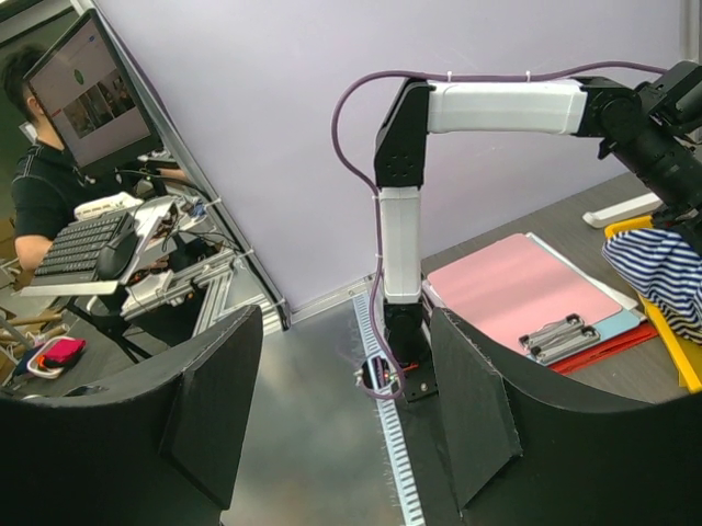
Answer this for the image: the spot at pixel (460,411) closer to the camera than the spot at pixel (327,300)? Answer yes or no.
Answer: yes
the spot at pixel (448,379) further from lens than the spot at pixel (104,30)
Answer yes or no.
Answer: no
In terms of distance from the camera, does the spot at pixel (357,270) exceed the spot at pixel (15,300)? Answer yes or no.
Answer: no
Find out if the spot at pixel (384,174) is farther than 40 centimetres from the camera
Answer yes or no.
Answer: yes
